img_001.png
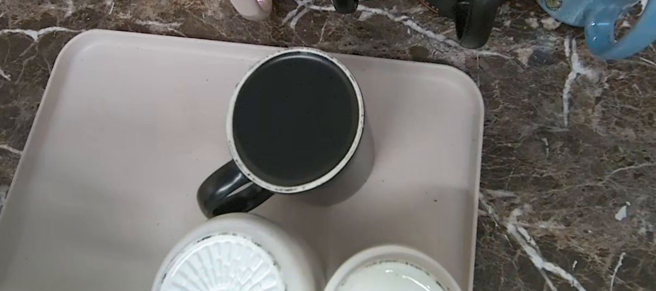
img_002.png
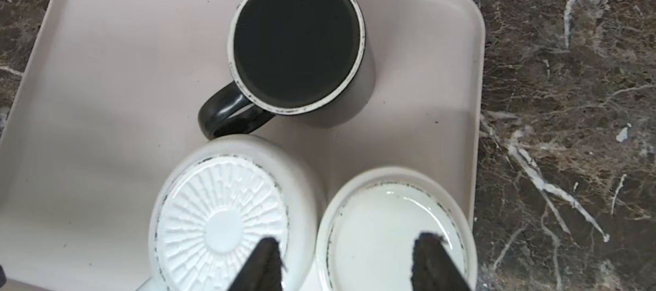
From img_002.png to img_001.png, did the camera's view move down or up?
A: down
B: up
B
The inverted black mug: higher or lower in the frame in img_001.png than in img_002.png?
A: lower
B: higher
A
